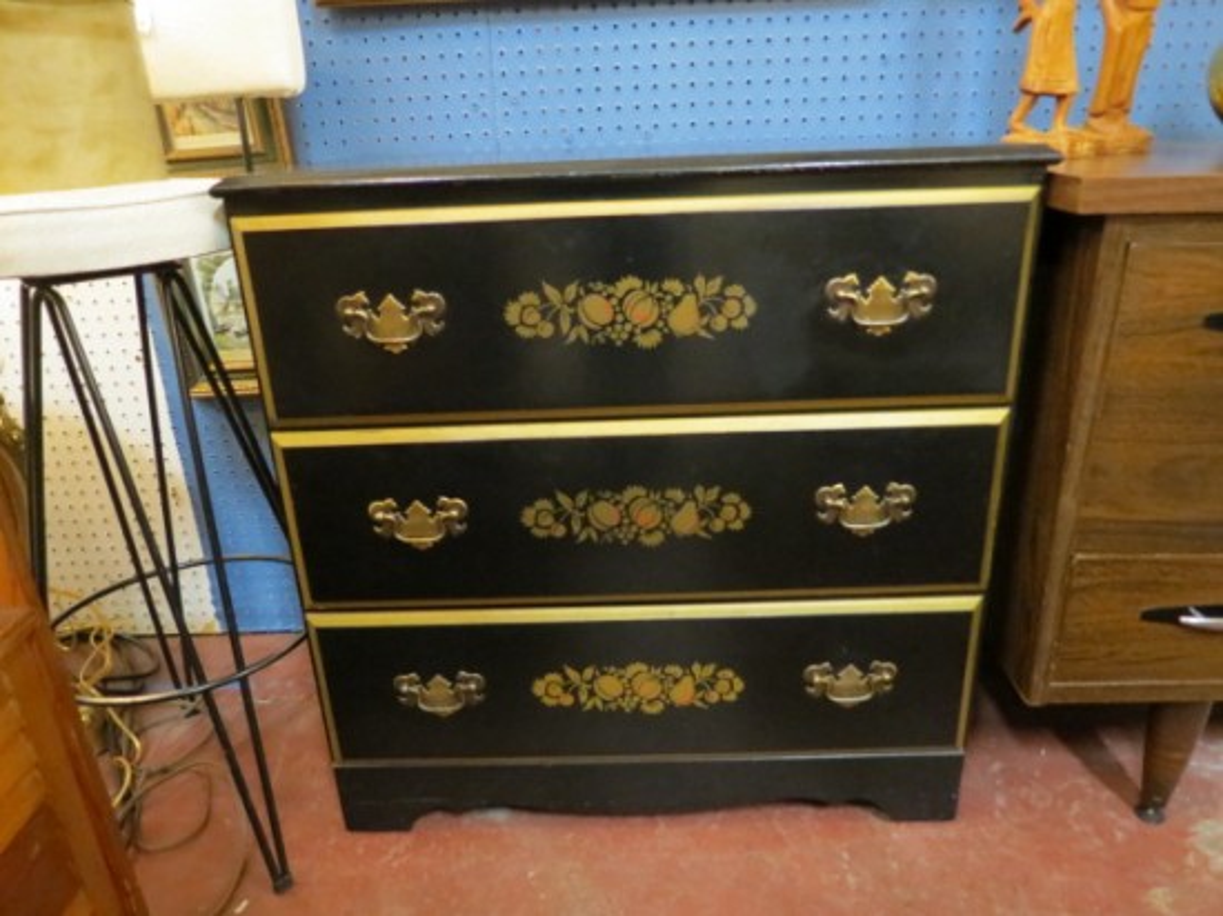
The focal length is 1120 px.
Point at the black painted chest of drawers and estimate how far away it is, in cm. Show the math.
Pixel: (645, 468)
Edges: (285, 488), (999, 454)
Span in pixels = sqrt((999 - 285)**2 + (488 - 454)**2) = 715 px
Physical span ~ 73.2 cm
Depth = focal length * physical span / span in pixels = 1120 * 73.2 / 715 = 114.7 cm
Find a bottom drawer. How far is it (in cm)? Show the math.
Pixel: (650, 679)
Edges: (323, 685), (970, 665)
Span in pixels = sqrt((970 - 323)**2 + (685 - 665)**2) = 647 px
Physical span ~ 72.3 cm
Depth = focal length * physical span / span in pixels = 1120 * 72.3 / 647 = 125.2 cm
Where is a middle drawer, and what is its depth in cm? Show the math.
Pixel: (641, 510)
Edges: (294, 516), (995, 496)
Span in pixels = sqrt((995 - 294)**2 + (516 - 496)**2) = 701 px
Physical span ~ 72.9 cm
Depth = focal length * physical span / span in pixels = 1120 * 72.9 / 701 = 116.5 cm
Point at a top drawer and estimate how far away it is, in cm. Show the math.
Pixel: (639, 301)
Edges: (252, 321), (1019, 287)
Span in pixels = sqrt((1019 - 252)**2 + (321 - 287)**2) = 768 px
Physical span ~ 74.5 cm
Depth = focal length * physical span / span in pixels = 1120 * 74.5 / 768 = 108.6 cm
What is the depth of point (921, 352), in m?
1.096
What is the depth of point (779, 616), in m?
1.213
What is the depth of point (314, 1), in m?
1.380
